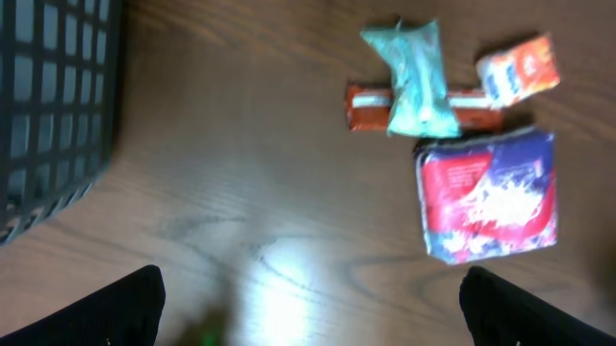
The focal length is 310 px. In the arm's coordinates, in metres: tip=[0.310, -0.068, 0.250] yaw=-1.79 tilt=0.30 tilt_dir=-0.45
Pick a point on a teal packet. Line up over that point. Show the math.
Teal packet: pixel (422, 116)
Where the gripper would land: (293, 165)
Error right in the image ≈ 0.118 m
Error up in the image ≈ 0.055 m
Image right, in the arm's axes = (cos(yaw), sin(yaw)) = (cos(-1.79), sin(-1.79)) = (-0.217, -0.976)
Image up, in the arm's axes = (-sin(yaw), cos(yaw)) = (0.976, -0.217)
Move = error right × image right + error up × image up = 0.118 × (-0.217, -0.976) + 0.055 × (0.976, -0.217) = (0.028, -0.127) m
New position = tip + move = (0.310, -0.068) + (0.028, -0.127) = (0.338, -0.195) m
Distance to move = √(0.028² + (-0.127)²) = 0.130 m
Lined up already (within 0.02 m)? 0.130 ≥ 0.02, so no
